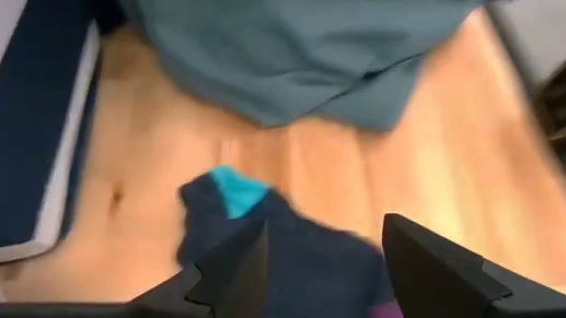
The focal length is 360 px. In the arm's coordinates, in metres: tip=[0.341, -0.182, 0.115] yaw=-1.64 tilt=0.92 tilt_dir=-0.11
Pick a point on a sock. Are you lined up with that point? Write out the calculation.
Sock: pixel (300, 269)
Going straight down, the gripper lands at: (300, 310)
Gap right in the image ≈ 0.000 m
Gap up in the image ≈ 0.024 m
Image right, in the arm's axes = (cos(yaw), sin(yaw)) = (cos(-1.64), sin(-1.64)) = (-0.069, -0.998)
Image up, in the arm's axes = (-sin(yaw), cos(yaw)) = (0.998, -0.069)
Move = gap right × image right + gap up × image up = 0.000 × (-0.069, -0.998) + 0.024 × (0.998, -0.069) = (0.024, -0.002) m
Goal = tip + move = (0.341, -0.182) + (0.024, -0.002) = (0.365, -0.184) m
Length of the move = √(0.024² + (-0.002)²) = 0.024 m
Lined up (within 0.02 m)? 0.024 ≥ 0.02, so no
